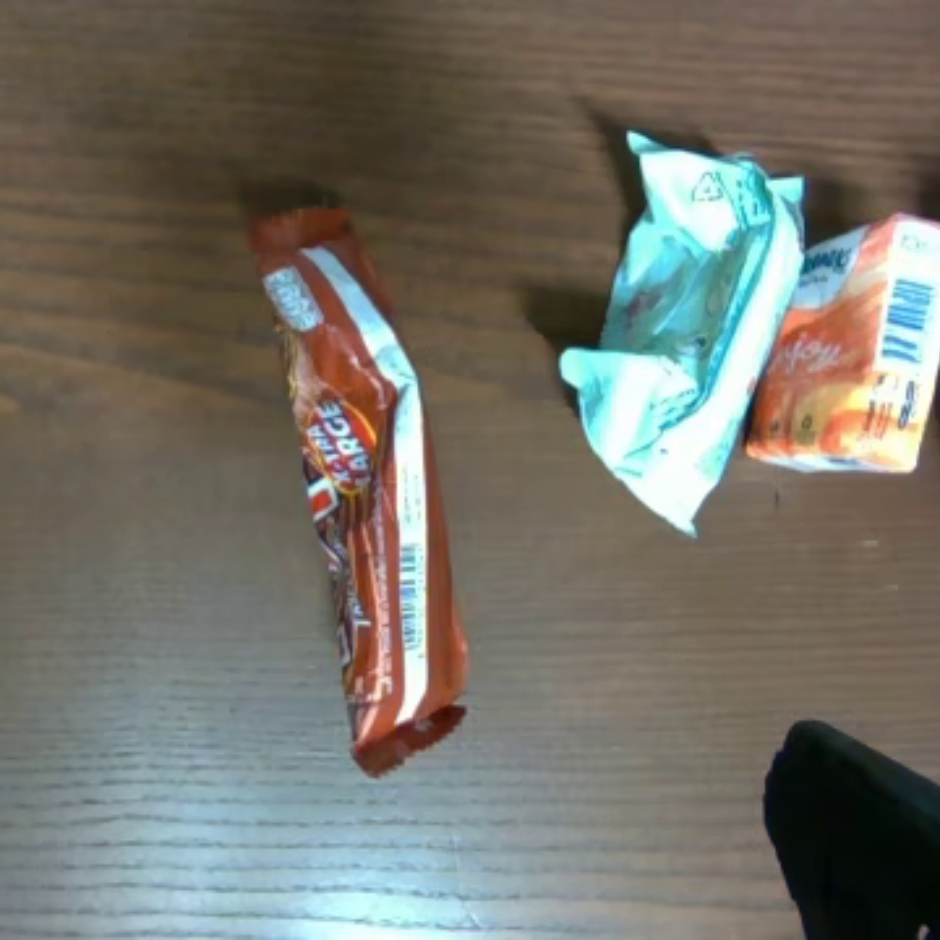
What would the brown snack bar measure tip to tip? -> 166 mm
